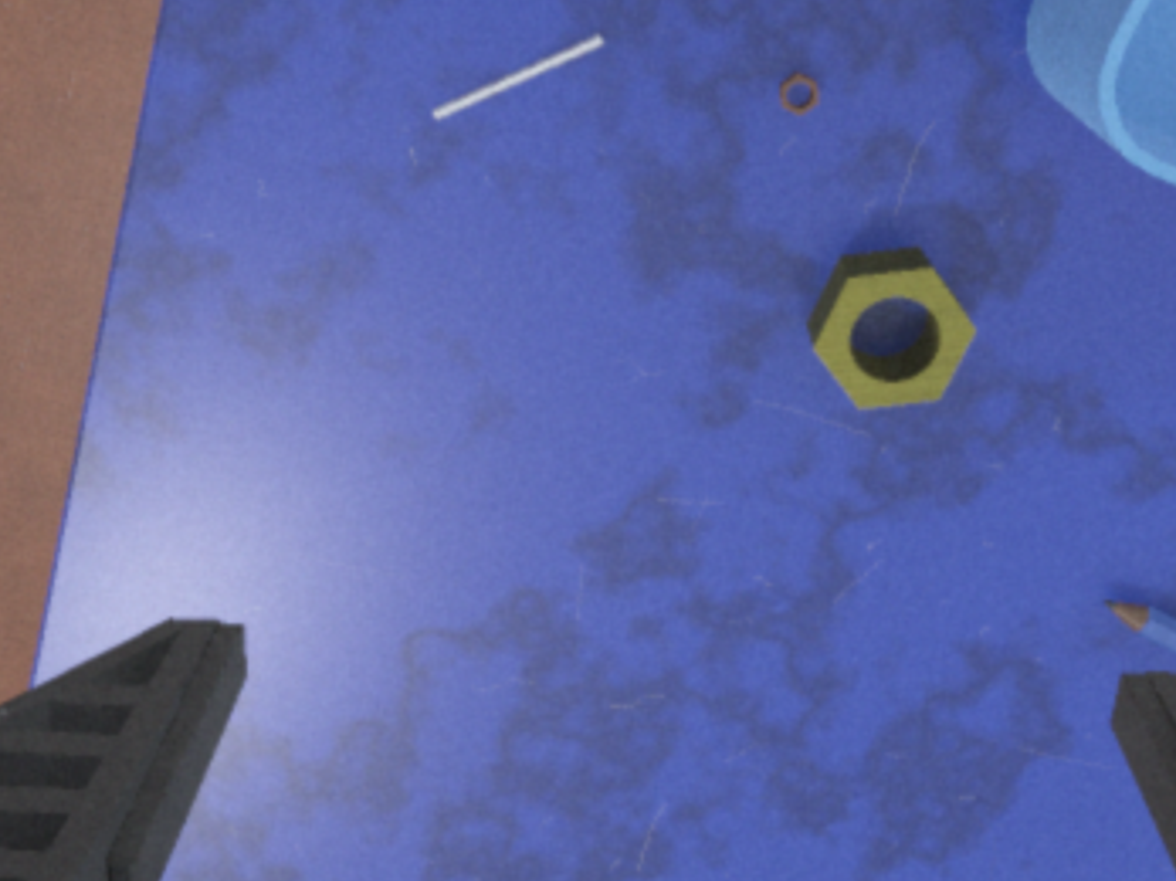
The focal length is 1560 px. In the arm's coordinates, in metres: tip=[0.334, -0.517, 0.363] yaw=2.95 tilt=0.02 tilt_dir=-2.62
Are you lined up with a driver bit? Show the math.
Driver bit: pixel (520, 76)
Where the gripper would land: (645, 41)
Gap right in the picture: about -0.033 m
Gap up in the picture: about -0.010 m
Picture right, in the arm's axes = (cos(yaw), sin(yaw)) = (cos(2.95), sin(2.95)) = (-0.982, 0.190)
Picture up, in the arm's axes = (-sin(yaw), cos(yaw)) = (-0.190, -0.982)
Move = gap right * picture right + gap up * picture up = -0.033 * (-0.982, 0.190) + (-0.010) * (-0.190, -0.982) = (0.034, 0.004) m
Target = tip + move = (0.334, -0.517) + (0.034, 0.004) = (0.368, -0.513) m
Distance to move = sqrt(0.034^2 + 0.004^2) = 0.034 m
Lined up (within 0.02 m)? 0.034 >= 0.02, so no
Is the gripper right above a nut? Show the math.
Nut: pixel (808, 103)
Where the gripper would land: (645, 41)
Gap right in the picture: about 0.044 m
Gap up in the picture: about -0.013 m
Picture right, in the arm's axes = (cos(yaw), sin(yaw)) = (cos(2.95), sin(2.95)) = (-0.982, 0.190)
Picture up, in the arm's axes = (-sin(yaw), cos(yaw)) = (-0.190, -0.982)
Move = gap right * picture right + gap up * picture up = 0.044 * (-0.982, 0.190) + (-0.013) * (-0.190, -0.982) = (-0.041, 0.021) m
Target = tip + move = (0.334, -0.517) + (-0.041, 0.021) = (0.293, -0.496) m
Distance to move = sqrt((-0.041)^2 + 0.021^2) = 0.046 m
Lined up (within 0.02 m)? 0.046 >= 0.02, so no
